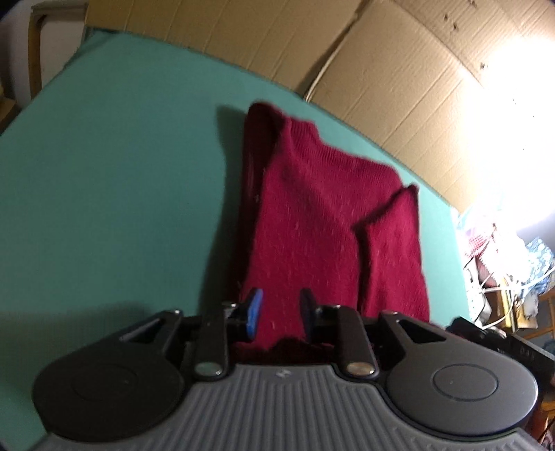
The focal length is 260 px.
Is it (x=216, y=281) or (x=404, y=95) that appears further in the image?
(x=404, y=95)

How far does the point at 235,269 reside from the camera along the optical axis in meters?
0.205

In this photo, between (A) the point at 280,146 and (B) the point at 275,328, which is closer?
(B) the point at 275,328

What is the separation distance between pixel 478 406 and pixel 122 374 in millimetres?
91

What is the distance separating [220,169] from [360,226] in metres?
0.162

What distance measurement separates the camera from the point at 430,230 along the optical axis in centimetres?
44.0

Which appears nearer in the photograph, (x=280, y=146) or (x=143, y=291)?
(x=143, y=291)

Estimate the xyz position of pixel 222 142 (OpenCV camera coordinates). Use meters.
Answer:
(-0.072, -0.105, 0.270)

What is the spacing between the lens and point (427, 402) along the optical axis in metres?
0.047

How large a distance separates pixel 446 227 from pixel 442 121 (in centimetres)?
22.3

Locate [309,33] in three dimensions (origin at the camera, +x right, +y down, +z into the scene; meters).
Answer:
(0.035, -0.322, 0.318)

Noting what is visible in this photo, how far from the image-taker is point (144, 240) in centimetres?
18.8

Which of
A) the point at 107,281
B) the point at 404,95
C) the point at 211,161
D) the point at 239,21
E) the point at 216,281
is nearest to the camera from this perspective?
the point at 107,281

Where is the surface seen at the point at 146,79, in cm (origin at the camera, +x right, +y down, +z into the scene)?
(-18.6, -20.9, 26.0)

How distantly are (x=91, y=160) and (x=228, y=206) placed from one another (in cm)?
14.4

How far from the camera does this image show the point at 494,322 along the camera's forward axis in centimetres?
58.4

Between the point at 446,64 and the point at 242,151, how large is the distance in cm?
38.1

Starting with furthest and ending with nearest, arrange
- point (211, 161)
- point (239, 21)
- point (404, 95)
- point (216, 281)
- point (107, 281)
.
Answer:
point (404, 95) > point (239, 21) > point (211, 161) > point (216, 281) > point (107, 281)

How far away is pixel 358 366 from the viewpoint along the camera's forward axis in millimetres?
63

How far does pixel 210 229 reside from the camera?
0.723 ft

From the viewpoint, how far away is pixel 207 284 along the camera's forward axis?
20.0 cm

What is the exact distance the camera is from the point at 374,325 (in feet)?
0.296

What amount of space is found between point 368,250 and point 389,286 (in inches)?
1.87
